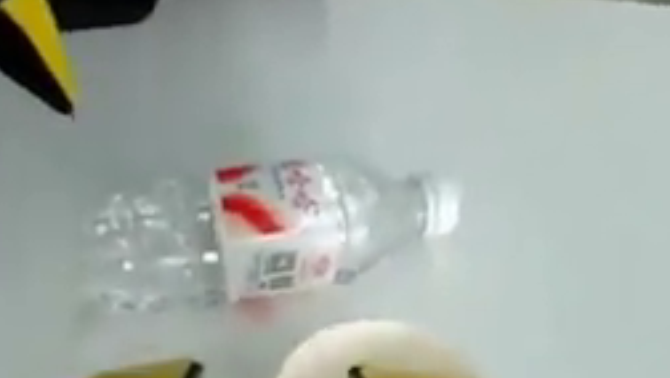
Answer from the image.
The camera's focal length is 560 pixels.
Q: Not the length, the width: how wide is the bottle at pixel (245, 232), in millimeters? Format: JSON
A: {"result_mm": 57}
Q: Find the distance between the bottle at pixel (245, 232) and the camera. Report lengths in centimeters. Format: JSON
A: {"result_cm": 22.3}
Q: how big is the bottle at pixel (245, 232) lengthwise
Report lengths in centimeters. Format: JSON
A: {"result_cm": 17.5}
